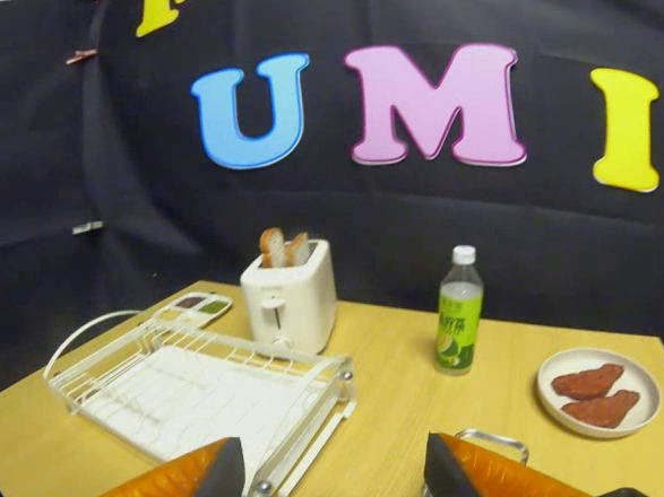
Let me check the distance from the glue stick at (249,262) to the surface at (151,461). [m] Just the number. No glue stick visible
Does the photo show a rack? Yes
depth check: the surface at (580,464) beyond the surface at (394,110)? No
